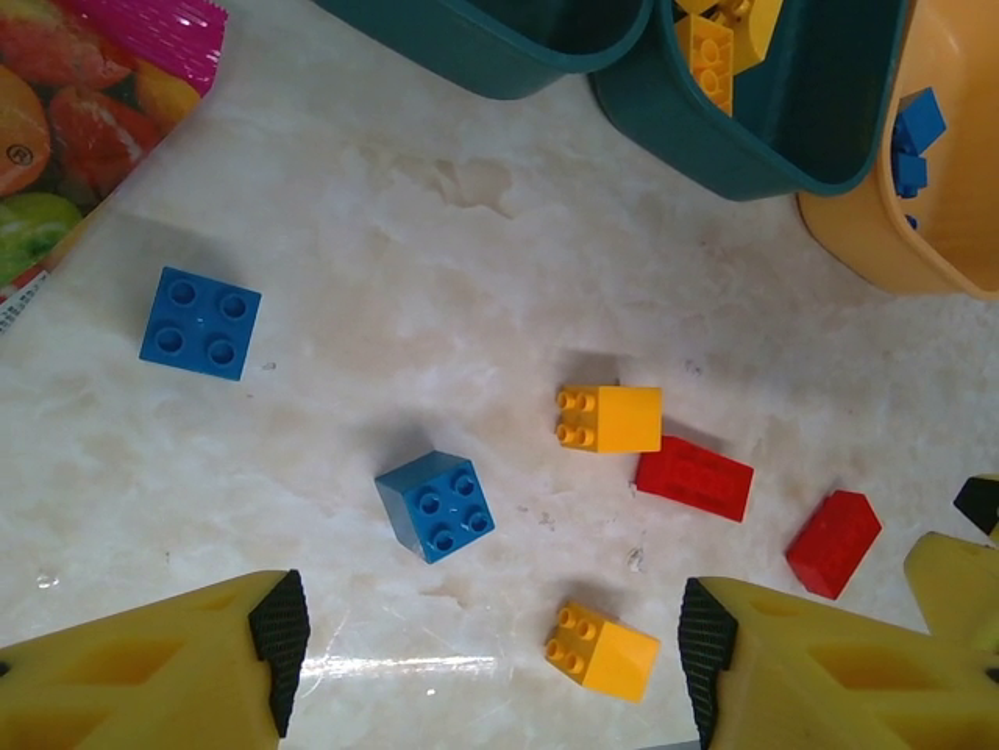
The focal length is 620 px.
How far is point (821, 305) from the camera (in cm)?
40.7
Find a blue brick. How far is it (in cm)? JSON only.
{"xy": [203, 319], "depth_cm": 20.4}
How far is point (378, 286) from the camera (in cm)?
27.0
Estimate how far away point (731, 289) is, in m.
0.368
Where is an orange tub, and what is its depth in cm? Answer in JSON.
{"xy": [952, 46], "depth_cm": 46.5}
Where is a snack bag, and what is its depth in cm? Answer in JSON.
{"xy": [102, 77], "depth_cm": 19.6}
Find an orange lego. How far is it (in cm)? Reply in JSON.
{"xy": [609, 657], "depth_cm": 28.7}
